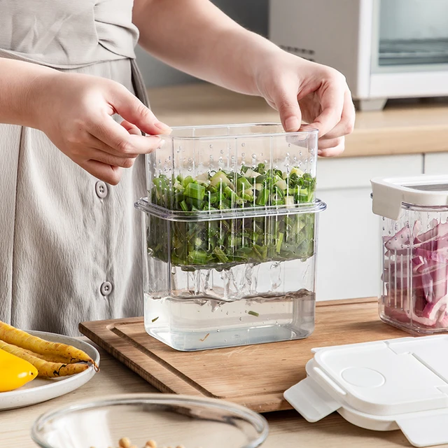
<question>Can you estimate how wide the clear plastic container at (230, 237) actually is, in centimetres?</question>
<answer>14.1 cm</answer>
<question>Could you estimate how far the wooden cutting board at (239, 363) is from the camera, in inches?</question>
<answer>37.7 in</answer>
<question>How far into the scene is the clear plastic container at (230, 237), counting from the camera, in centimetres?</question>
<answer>96.4 cm</answer>
